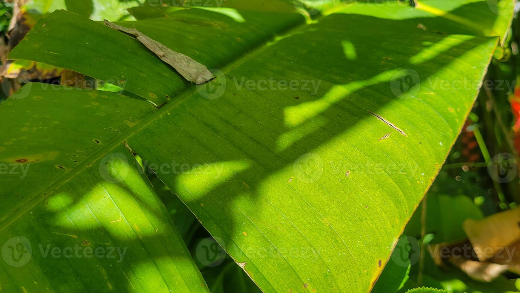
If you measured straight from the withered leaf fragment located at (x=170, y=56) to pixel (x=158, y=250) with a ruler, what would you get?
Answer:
Around 0.142 m.
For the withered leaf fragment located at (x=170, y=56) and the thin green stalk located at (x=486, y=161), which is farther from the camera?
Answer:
The farther one is the thin green stalk.
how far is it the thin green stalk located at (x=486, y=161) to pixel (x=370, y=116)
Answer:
approx 0.310 m
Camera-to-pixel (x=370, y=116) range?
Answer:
Looks like 0.276 m.
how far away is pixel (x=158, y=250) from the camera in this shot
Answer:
Depth: 0.217 m.
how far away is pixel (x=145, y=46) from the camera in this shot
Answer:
0.312 m.
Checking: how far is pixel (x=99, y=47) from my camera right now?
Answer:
Roughly 0.295 m from the viewpoint.
